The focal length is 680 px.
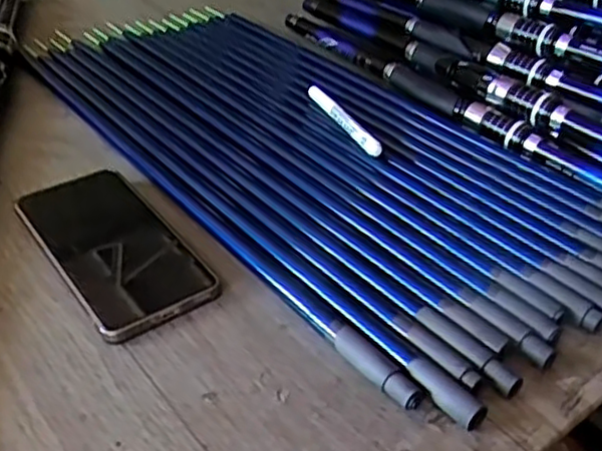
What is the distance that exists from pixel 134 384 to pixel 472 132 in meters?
0.354

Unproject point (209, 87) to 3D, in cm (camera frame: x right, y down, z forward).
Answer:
(-8.7, -13.0, 64.5)

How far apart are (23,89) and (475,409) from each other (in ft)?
1.696

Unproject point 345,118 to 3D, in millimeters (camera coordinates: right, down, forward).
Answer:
(38, -90, 565)

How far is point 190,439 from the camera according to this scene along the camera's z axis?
1.113 ft

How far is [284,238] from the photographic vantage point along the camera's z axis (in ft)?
1.489

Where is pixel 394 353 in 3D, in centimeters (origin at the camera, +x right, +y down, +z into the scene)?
(5.2, 7.0, 37.0)

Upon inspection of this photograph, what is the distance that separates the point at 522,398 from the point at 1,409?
27.2 centimetres

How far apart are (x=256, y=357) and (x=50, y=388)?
0.109 meters

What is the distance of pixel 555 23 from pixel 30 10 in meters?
0.602

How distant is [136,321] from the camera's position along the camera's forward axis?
0.394 metres

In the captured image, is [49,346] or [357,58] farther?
[357,58]

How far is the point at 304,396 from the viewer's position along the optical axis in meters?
0.360

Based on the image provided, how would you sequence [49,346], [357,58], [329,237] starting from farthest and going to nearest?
[357,58]
[329,237]
[49,346]

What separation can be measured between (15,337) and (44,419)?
2.65 inches

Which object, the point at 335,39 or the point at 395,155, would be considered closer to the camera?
the point at 395,155

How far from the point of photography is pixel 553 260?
0.434m

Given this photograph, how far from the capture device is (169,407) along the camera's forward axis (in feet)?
1.166

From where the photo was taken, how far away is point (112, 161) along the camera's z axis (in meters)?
0.541

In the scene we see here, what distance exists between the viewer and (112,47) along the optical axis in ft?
2.405

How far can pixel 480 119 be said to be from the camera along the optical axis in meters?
0.587

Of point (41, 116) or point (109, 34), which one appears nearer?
point (41, 116)

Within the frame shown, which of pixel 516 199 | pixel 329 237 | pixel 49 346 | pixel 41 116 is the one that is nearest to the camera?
pixel 49 346
